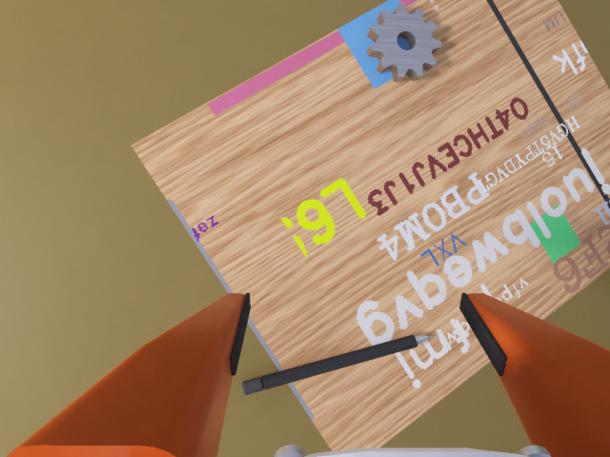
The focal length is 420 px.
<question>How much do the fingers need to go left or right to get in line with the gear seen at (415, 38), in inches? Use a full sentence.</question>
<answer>The sideways correction needed to align the end effector with the gear seen at (415, 38) is 1.8 in right.</answer>
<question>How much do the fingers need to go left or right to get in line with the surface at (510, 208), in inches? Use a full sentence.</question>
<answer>The sideways correction needed to align the end effector with the surface at (510, 208) is 4.2 in right.</answer>
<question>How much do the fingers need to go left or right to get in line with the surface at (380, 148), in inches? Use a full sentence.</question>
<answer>The sideways correction needed to align the end effector with the surface at (380, 148) is 1.1 in right.</answer>
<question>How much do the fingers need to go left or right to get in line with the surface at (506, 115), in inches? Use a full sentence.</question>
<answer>The sideways correction needed to align the end effector with the surface at (506, 115) is 4.2 in right.</answer>
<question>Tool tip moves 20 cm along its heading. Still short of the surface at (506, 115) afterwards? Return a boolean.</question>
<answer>False</answer>
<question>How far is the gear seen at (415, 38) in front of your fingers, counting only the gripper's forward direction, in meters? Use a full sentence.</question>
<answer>Along the gripper's pointing direction, the gear seen at (415, 38) lies ahead of the fingertips by 0.149 m.</answer>
